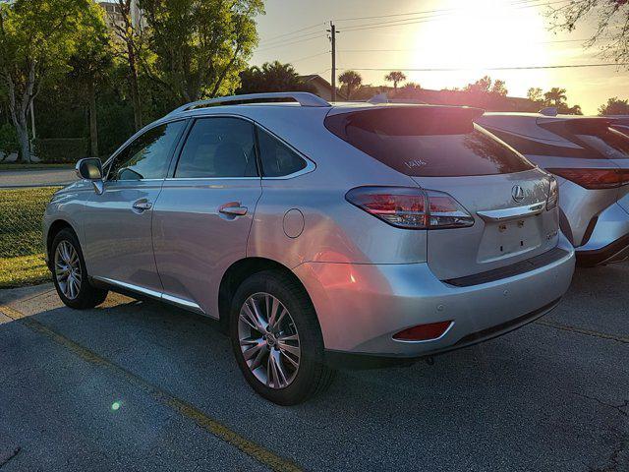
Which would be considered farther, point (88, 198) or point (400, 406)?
point (88, 198)

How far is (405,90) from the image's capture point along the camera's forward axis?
52344 millimetres

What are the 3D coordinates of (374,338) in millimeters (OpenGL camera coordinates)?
(289, -492, -2529)

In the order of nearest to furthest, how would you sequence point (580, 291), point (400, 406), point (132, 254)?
1. point (400, 406)
2. point (132, 254)
3. point (580, 291)

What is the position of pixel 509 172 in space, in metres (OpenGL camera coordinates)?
(1.12, 0.36, -3.03)

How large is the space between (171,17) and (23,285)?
1986 centimetres

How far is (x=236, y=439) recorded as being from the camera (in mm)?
2736

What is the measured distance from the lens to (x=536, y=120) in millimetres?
5148

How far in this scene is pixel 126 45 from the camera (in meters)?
23.7

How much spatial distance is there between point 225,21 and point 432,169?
945 inches

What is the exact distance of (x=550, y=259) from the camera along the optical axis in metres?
3.11

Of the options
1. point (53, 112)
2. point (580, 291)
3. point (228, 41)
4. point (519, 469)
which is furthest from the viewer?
point (53, 112)

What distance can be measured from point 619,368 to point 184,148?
3.30 meters

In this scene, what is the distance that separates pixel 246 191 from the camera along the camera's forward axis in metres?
3.09

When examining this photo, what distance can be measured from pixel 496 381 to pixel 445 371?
1.07 feet

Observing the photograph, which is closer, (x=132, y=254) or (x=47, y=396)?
(x=47, y=396)

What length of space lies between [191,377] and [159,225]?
3.41 feet

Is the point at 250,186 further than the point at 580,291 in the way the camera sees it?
No

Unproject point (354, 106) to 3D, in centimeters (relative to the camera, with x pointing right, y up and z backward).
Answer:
(23, 76, -309)

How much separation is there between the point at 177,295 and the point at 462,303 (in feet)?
6.58

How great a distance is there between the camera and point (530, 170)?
3227 mm

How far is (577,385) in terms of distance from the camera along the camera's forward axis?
325cm

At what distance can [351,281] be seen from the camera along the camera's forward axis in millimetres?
2525
